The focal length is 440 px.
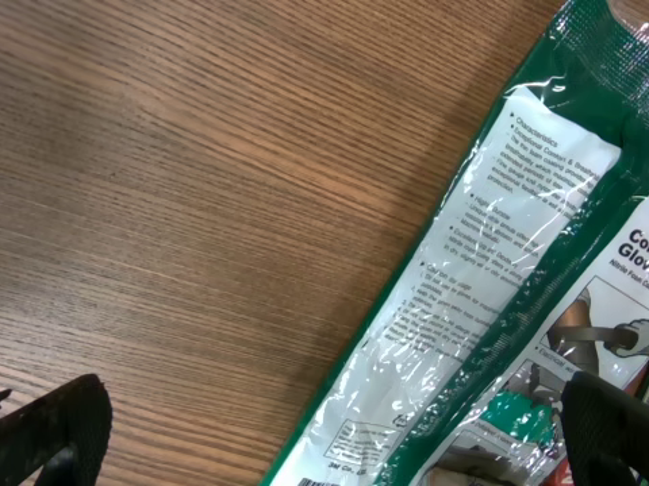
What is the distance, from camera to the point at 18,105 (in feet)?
0.538

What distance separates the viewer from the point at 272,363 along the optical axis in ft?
0.670

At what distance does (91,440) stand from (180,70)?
0.129 metres

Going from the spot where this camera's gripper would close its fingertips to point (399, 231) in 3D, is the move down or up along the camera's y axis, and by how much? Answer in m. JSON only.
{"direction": "up", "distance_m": 0.039}

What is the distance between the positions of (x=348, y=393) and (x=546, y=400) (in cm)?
9.5

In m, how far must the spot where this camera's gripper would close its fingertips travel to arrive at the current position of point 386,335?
0.096

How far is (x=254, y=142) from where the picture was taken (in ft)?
0.573

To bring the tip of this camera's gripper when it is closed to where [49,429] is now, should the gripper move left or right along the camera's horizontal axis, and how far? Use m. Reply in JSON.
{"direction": "left", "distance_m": 0.049}

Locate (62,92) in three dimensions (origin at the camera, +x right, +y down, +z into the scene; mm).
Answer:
(-96, -56, 164)

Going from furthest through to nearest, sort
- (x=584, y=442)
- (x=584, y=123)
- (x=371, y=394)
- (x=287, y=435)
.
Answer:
(x=287, y=435), (x=371, y=394), (x=584, y=123), (x=584, y=442)

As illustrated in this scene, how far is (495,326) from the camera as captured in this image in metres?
0.191

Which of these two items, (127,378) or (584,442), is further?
(127,378)

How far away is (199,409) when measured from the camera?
20.8 centimetres

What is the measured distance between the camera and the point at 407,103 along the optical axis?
0.175m

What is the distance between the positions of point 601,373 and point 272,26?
0.205 meters

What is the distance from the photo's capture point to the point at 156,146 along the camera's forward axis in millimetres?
172

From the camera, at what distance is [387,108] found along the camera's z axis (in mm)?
175

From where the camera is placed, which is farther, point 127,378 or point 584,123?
point 127,378

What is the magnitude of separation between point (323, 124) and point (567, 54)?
0.098 metres

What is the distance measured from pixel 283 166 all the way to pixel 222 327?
0.076m

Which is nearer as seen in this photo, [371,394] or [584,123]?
[584,123]

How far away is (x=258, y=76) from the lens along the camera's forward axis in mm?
168

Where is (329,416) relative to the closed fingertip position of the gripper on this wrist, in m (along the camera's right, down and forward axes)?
(0.000, 0.044, 0.102)

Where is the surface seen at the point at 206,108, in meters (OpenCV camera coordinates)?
(-0.045, -0.052, 0.170)

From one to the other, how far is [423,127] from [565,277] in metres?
0.089

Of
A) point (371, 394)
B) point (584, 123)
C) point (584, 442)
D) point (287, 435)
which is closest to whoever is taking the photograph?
point (584, 442)

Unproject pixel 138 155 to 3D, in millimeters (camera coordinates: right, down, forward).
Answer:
(-72, -34, 173)
